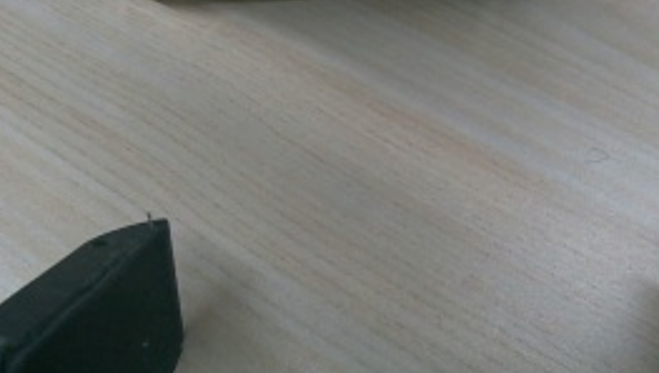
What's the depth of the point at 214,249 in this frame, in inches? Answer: 4.2 inches
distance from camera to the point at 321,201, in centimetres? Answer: 11.0 centimetres
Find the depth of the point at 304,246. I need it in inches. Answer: 4.2 inches
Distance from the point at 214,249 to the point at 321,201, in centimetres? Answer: 2.3 centimetres
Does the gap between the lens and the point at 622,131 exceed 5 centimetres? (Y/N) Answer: Y
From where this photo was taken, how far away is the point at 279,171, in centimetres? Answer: 11.5 centimetres
